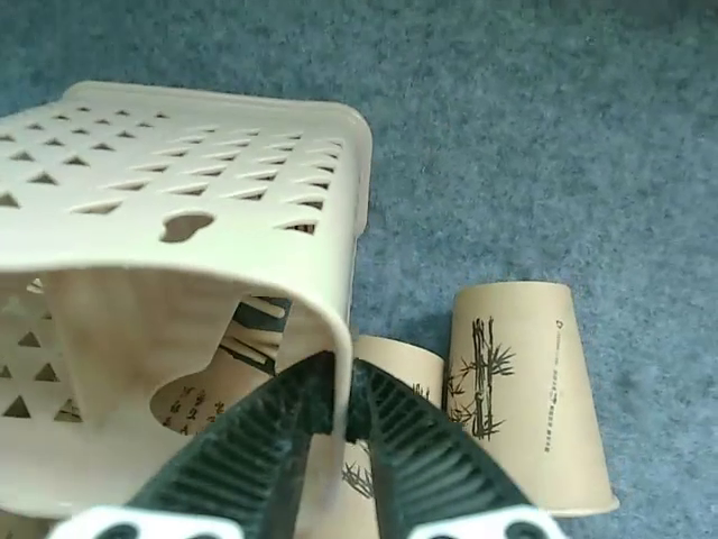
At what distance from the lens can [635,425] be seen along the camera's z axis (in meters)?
0.26

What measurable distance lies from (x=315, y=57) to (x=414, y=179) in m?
0.09

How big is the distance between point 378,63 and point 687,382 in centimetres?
23.2

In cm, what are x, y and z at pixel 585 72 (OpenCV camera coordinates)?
(11.5, -10.7, 27.4)

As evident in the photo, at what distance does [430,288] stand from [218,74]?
161 mm

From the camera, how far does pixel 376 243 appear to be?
26.5cm

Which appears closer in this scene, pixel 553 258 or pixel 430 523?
pixel 430 523

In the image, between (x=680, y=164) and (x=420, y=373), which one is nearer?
(x=420, y=373)

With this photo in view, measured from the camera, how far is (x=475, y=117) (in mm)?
271

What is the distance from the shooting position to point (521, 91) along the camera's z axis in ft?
0.90

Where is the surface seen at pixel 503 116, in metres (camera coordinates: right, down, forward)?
(0.070, -0.082, 0.272)

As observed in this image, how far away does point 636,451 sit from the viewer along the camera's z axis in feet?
0.83

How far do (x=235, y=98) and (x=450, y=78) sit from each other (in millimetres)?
114

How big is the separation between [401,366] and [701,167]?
199 mm

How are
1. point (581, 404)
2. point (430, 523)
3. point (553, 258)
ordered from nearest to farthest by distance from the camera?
point (430, 523) → point (581, 404) → point (553, 258)

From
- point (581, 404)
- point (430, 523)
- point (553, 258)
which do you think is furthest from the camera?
point (553, 258)

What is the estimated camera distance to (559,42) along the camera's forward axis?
27.5cm

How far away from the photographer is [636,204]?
0.879 ft

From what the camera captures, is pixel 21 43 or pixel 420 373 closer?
pixel 420 373

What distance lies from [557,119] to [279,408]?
232 mm

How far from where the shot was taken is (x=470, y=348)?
0.696 feet

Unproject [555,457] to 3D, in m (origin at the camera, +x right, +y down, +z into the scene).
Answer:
(0.068, 0.069, 0.188)

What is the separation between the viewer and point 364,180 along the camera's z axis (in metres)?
0.26
